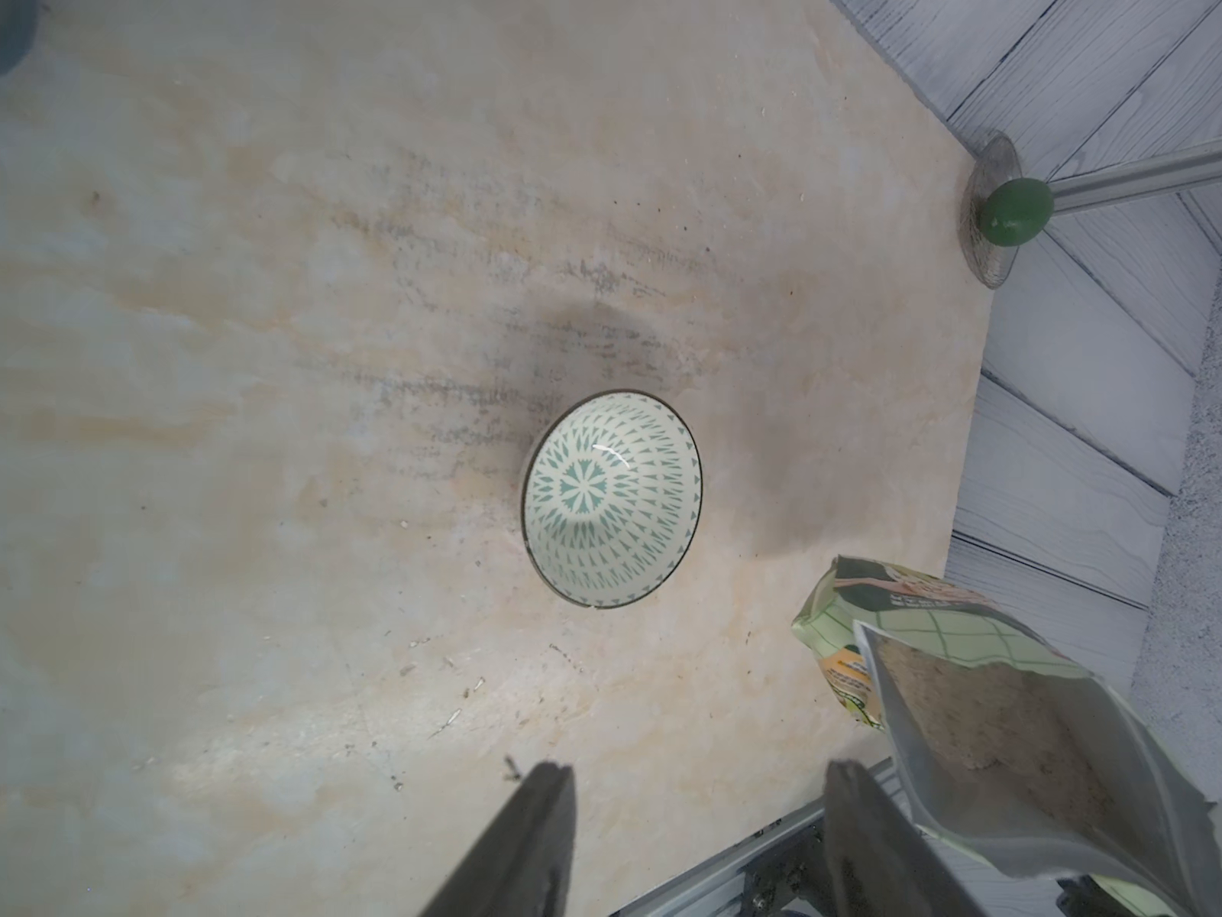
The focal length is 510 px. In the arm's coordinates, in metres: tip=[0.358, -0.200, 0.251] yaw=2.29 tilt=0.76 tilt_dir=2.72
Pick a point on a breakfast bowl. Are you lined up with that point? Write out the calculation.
Breakfast bowl: at (613, 498)
Where the gripper would land if lowered straight down: (392, 522)
Offset right in the image ≈ 0.126 m
Offset up in the image ≈ -0.004 m
Image right, in the arm's axes = (cos(yaw), sin(yaw)) = (cos(2.29), sin(2.29)) = (-0.659, 0.752)
Image up, in the arm's axes = (-sin(yaw), cos(yaw)) = (-0.752, -0.659)
Move = offset right × image right + offset up × image up = 0.126 × (-0.659, 0.752) + (-0.004) × (-0.752, -0.659) = (-0.080, 0.097) m
New position = tip + move = (0.358, -0.200) + (-0.080, 0.097) = (0.278, -0.103) m
Length of the move = √((-0.080)² + 0.097²) = 0.126 m
Lined up (within 0.02 m)? 0.126 ≥ 0.02, so no
